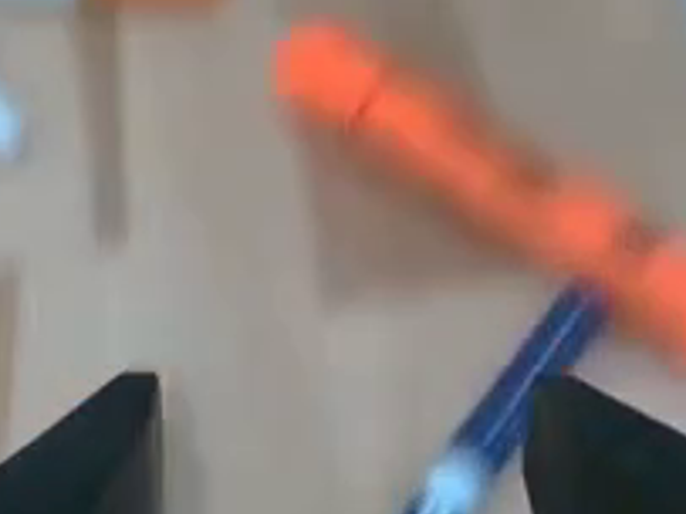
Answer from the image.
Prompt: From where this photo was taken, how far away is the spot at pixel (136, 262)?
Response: 0.26m

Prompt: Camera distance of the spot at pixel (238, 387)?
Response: 0.24m

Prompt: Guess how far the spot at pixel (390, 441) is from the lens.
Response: 0.24m

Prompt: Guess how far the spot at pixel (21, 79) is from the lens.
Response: 0.29m

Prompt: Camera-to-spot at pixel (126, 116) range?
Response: 0.28m

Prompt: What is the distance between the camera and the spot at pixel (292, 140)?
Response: 0.27m

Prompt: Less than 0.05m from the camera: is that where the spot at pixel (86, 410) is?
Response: no

